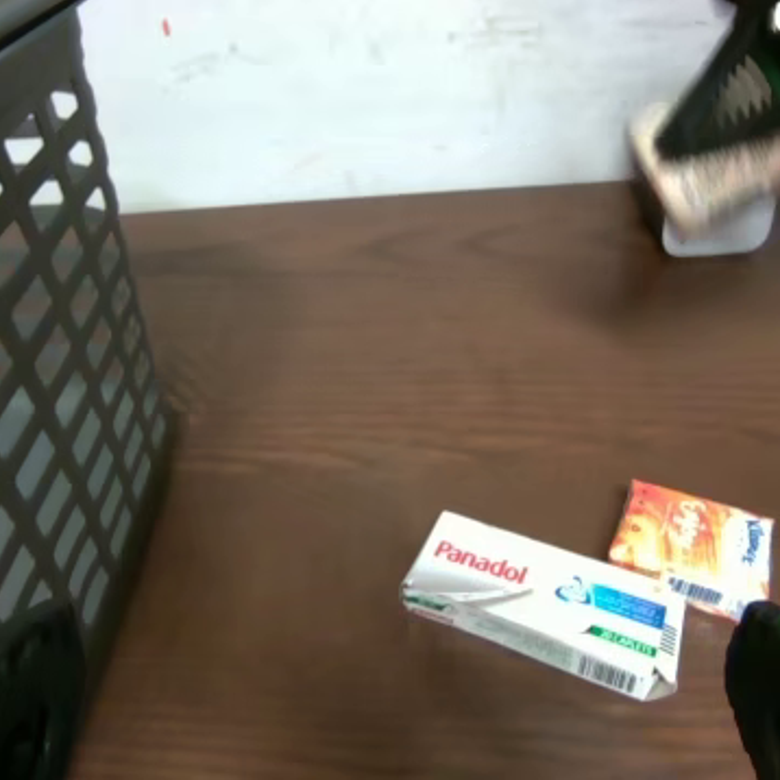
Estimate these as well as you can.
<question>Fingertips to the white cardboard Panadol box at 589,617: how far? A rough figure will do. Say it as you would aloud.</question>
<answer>Two hundred fifty-eight millimetres</answer>
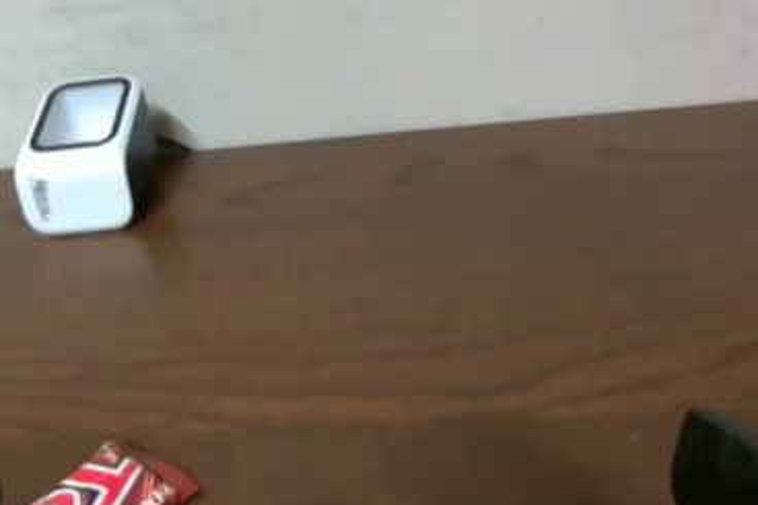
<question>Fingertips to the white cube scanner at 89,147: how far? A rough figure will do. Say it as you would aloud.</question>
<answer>Four hundred twenty-eight millimetres</answer>
